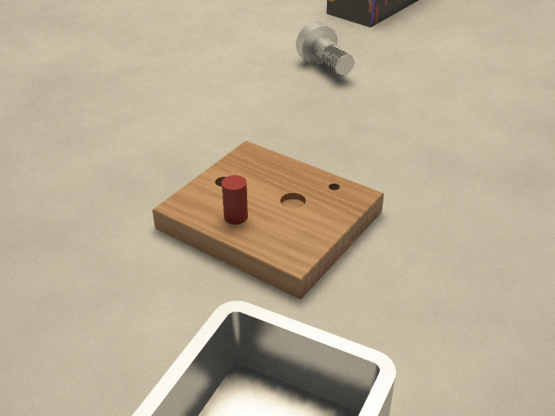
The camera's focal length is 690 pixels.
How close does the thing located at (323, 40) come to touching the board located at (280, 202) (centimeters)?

11

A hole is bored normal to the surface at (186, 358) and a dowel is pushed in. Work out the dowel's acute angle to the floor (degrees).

89

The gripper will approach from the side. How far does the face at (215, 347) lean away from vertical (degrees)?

0

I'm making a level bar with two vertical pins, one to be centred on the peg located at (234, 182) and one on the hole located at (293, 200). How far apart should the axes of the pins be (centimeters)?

3

